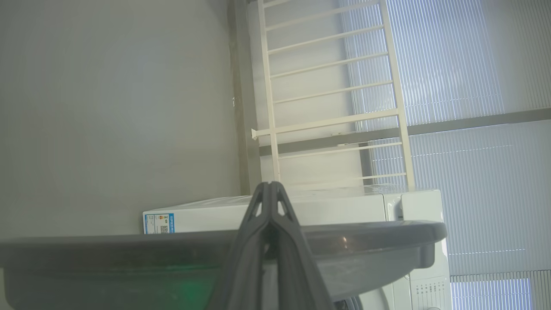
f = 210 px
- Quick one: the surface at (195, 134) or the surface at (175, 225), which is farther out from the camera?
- The surface at (195, 134)
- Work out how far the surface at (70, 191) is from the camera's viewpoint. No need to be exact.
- About 45 cm
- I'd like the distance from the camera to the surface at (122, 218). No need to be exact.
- About 56 cm
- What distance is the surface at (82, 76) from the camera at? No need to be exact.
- About 50 cm
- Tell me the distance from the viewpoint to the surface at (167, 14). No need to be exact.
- About 81 cm
